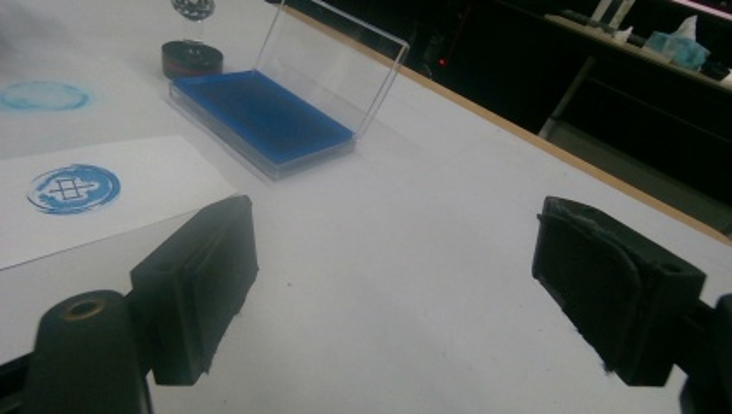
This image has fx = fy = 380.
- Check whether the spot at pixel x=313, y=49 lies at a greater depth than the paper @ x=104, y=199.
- yes
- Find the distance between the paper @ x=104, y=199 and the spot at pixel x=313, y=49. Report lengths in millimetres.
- about 214 mm
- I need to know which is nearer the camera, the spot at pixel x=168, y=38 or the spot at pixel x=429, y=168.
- the spot at pixel x=429, y=168
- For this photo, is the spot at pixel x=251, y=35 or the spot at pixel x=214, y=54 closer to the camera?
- the spot at pixel x=214, y=54
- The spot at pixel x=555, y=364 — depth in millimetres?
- about 200 mm
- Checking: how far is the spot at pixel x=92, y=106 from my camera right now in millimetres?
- about 274 mm
